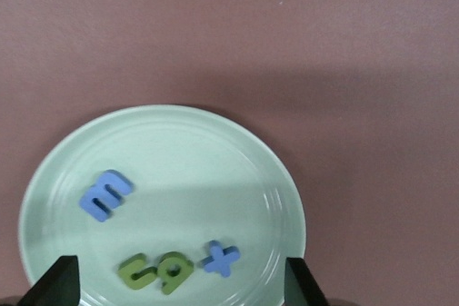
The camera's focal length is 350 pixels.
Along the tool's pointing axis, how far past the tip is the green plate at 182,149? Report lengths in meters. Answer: 0.095m.
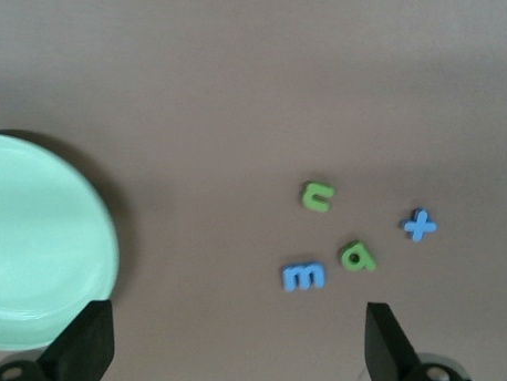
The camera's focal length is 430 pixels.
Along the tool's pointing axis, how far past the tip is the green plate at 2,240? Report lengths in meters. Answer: 0.210m.
